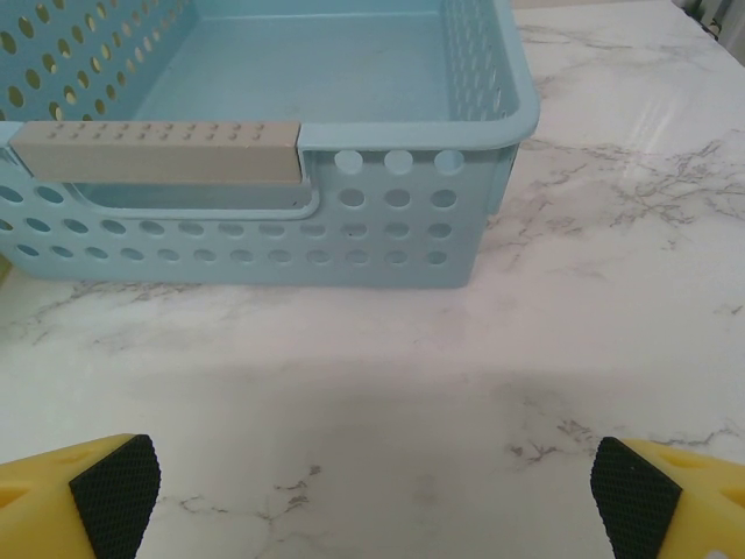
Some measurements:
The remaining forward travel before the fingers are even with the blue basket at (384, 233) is 3.2 in.
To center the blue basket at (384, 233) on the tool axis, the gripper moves 0.1 in right and 0.7 in up.
